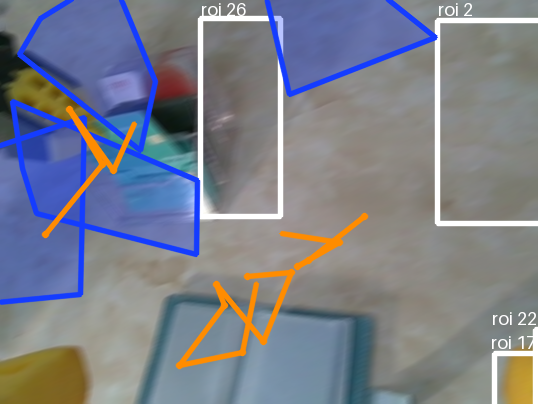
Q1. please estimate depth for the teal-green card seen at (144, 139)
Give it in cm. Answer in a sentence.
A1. I'd estimate 30.8 centimeters.

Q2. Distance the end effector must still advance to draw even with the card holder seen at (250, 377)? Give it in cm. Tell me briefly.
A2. Around 13.2 centimeters forward.

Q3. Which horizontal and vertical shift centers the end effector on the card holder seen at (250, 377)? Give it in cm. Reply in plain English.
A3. 2.8 centimeters to the left and 14.6 centimeters down to line up with the card holder seen at (250, 377).

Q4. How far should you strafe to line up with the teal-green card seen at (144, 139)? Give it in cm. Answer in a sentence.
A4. It comes to 10.8 centimeters to the left.

